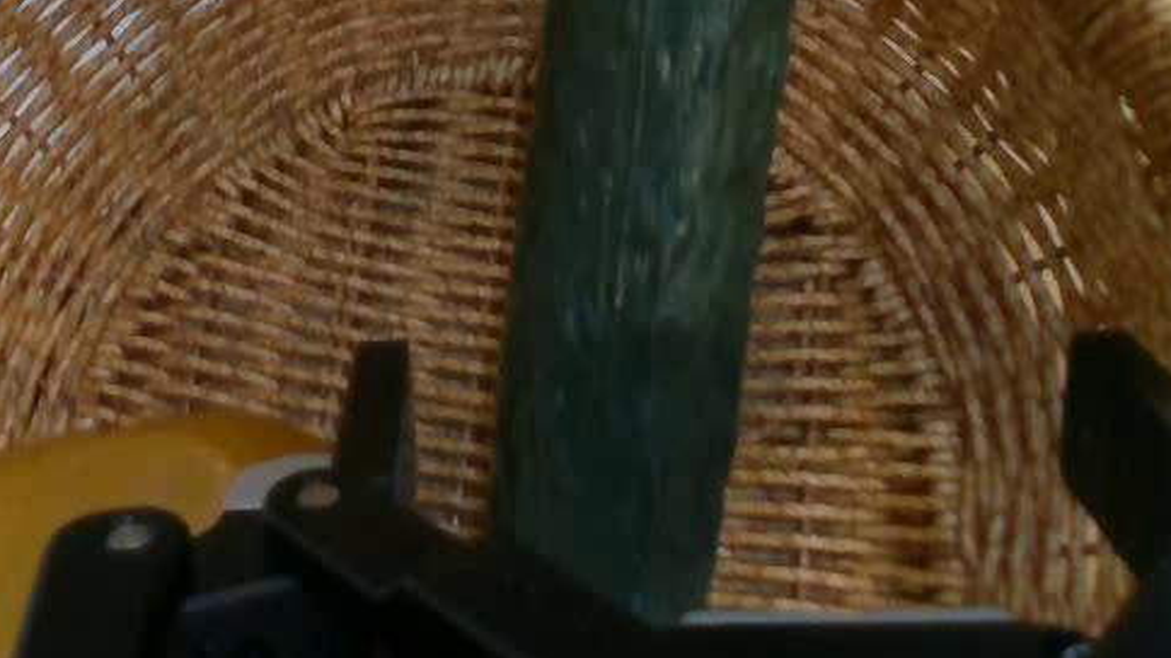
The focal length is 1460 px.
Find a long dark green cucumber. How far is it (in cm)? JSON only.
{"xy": [664, 131], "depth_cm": 21.8}
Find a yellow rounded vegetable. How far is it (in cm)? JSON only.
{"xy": [10, 567], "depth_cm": 22.9}
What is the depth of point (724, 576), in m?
0.261
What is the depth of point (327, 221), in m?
0.304
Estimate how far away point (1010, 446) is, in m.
0.255
